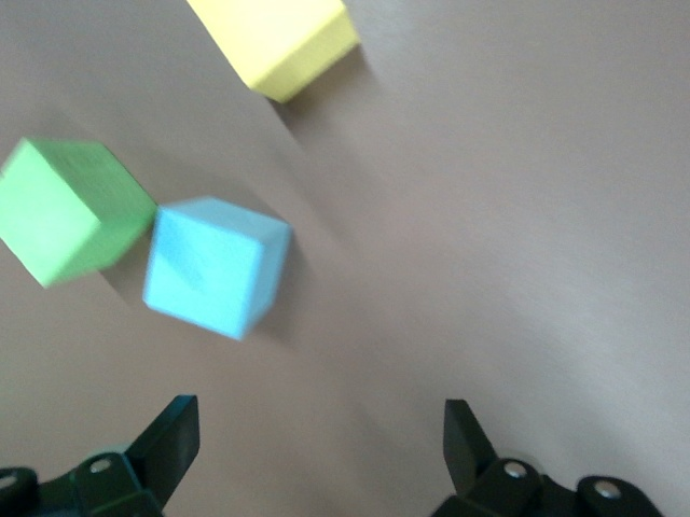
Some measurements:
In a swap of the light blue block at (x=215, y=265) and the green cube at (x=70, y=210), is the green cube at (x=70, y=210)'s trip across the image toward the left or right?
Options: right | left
right
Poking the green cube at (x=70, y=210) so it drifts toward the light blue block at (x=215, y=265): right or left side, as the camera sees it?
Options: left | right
left
